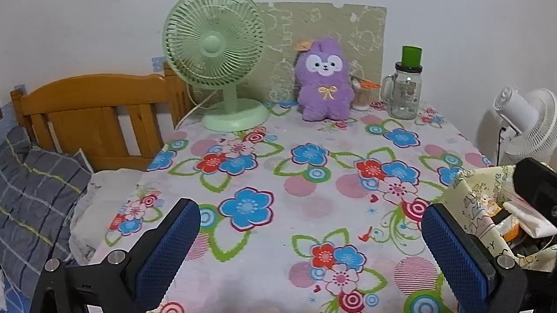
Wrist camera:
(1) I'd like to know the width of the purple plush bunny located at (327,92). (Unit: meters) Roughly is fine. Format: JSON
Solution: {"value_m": 0.13}
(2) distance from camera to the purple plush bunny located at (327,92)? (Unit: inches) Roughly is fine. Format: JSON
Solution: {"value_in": 25}
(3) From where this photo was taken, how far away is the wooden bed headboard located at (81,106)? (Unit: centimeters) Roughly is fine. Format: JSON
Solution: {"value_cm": 68}
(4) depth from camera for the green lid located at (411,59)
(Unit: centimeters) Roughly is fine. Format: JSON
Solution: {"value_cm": 62}
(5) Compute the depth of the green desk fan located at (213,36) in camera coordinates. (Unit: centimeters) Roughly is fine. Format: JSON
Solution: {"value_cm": 46}
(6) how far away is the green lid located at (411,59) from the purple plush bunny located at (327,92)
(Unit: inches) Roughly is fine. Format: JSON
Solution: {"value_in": 9}
